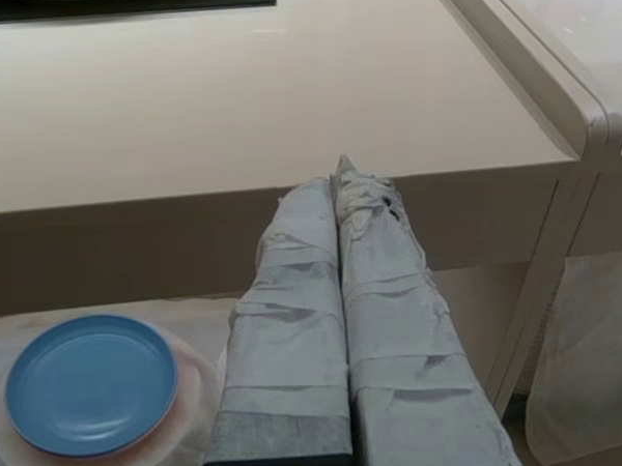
The distance of the spot at (121, 273) from the blue plate at (91, 386) is about 38.8 centimeters.
The blue plate at (91, 386) has a depth from the camera of 76.0 centimeters.
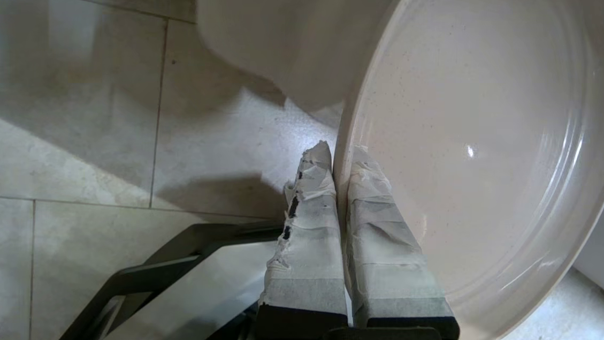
The distance of the spot at (256, 184) from the tiled floor at (73, 140) is about 31.3 centimeters.
The tiled floor at (73, 140) has a depth from the camera of 57.9 centimeters.
